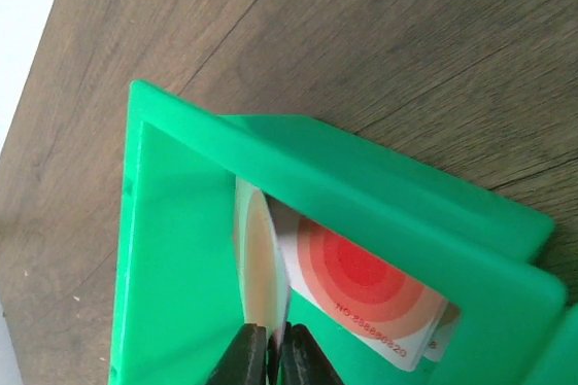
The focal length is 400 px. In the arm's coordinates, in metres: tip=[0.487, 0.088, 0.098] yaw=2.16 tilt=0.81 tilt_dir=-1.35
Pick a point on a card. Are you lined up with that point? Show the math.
Card: at (379, 303)
Going straight down, the gripper lands at: (376, 292)
Offset right in the image: about 0.001 m
Offset up in the image: about -0.003 m
Image right, in the arm's axes = (cos(yaw), sin(yaw)) = (cos(2.16), sin(2.16)) = (-0.556, 0.831)
Image up, in the arm's axes = (-sin(yaw), cos(yaw)) = (-0.831, -0.556)
Move = offset right * image right + offset up * image up = 0.001 * (-0.556, 0.831) + (-0.003) * (-0.831, -0.556) = (0.002, 0.002) m
Target = tip + move = (0.487, 0.088) + (0.002, 0.002) = (0.489, 0.090) m
Length of the move = sqrt(0.002^2 + 0.002^2) = 0.003 m
Lined up (within 0.02 m)? 0.003 < 0.02, so yes
